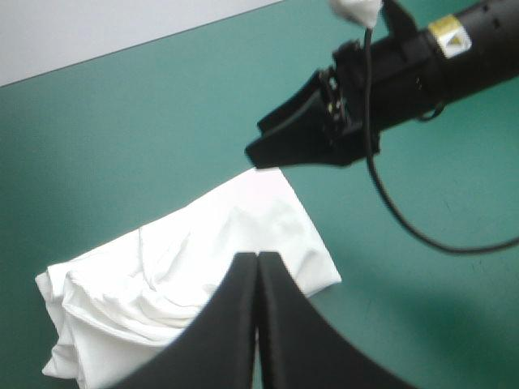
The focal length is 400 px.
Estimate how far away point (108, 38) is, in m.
0.55
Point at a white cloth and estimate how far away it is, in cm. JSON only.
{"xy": [125, 297], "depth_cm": 39.0}
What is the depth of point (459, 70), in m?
0.24
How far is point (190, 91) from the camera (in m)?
0.53
